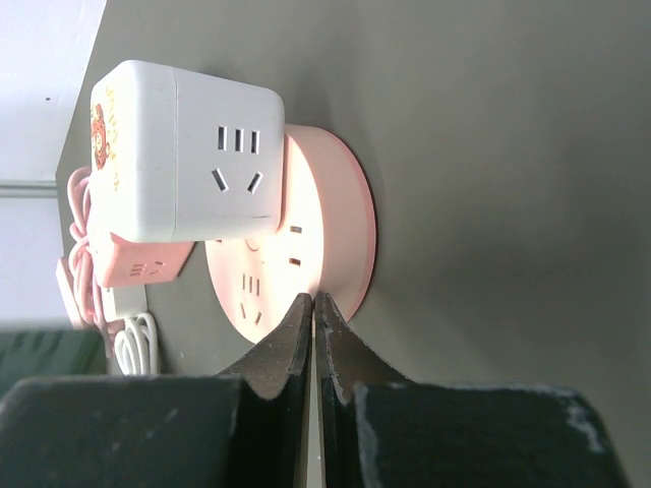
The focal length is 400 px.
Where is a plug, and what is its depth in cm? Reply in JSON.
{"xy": [188, 142], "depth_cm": 13.0}
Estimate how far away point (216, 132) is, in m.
0.135
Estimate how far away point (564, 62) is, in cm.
10.8
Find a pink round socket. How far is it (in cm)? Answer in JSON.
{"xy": [319, 249], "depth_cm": 14.6}
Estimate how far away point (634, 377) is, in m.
0.100
